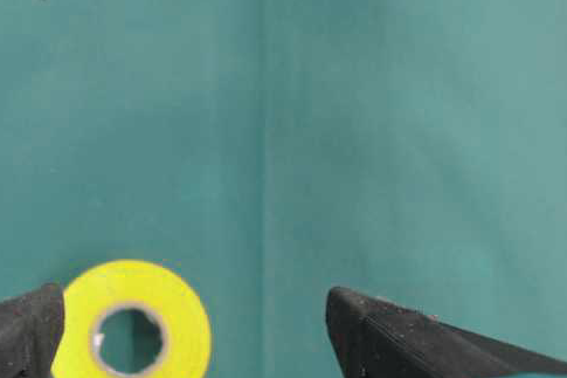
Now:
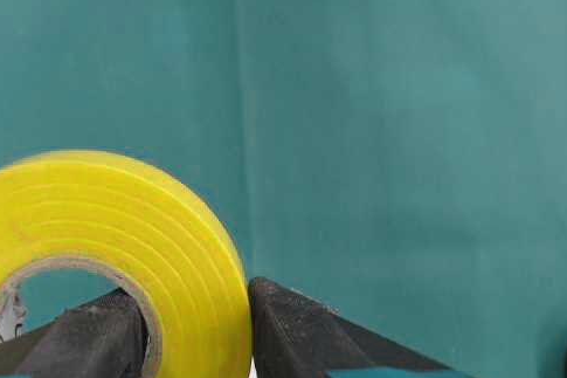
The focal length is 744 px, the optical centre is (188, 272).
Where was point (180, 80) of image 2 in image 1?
[204, 227]
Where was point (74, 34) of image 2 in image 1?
[102, 174]
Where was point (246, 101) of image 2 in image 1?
[268, 253]
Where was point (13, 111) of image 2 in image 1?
[34, 244]
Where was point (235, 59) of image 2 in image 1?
[260, 211]
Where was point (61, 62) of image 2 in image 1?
[87, 200]
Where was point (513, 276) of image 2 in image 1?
out of view
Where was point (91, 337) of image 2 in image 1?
on the gripper
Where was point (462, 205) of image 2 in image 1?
out of view
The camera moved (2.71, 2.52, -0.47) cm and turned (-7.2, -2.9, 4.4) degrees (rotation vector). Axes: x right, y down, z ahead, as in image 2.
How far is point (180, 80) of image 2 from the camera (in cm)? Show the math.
Match in image 1: (204, 227)
Lens distortion: small
Without the rotation = (204, 227) rotated by (7.2, 2.9, -4.4) degrees = (235, 129)
Parallax in x = 235 - 180 = 55 px
Pixels from centre = 235 - 188 = 47 px
Depth = (focal length * move right - pixels from centre * move ahead) / parallax = (744 * 2.71 - 47 * (-0.47)) / 55 = (2016.24 - (-22.09)) / 55 = 2038.33 / 55 = 37.1 cm
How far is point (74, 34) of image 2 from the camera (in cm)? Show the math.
Match in image 1: (102, 174)
Lens distortion: small
Without the rotation = (102, 174) rotated by (7.2, 2.9, -4.4) degrees = (127, 83)
Parallax in x = 127 - 74 = 53 px
Pixels from centre = 127 - 188 = -61 px
Depth = (focal length * move right - pixels from centre * move ahead) / parallax = (744 * 2.71 - (-61) * (-0.47)) / 53 = (2016.24 - 28.67) / 53 = 1987.57 / 53 = 37.5 cm
